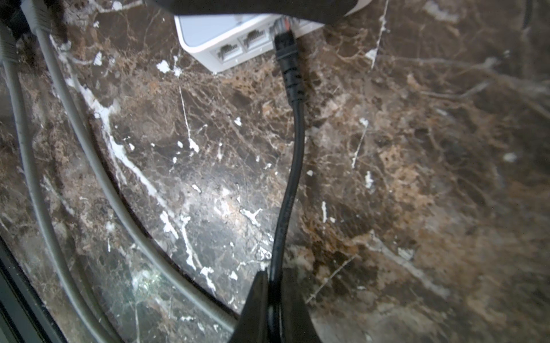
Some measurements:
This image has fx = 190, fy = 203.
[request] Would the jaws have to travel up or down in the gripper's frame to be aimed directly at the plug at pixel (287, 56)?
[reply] Up
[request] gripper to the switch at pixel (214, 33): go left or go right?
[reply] Left
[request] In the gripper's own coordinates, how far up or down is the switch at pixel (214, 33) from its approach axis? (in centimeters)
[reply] Up: 10 centimeters
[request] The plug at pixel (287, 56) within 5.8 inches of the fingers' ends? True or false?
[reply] True
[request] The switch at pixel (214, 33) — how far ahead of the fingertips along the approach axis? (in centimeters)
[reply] 5 centimeters
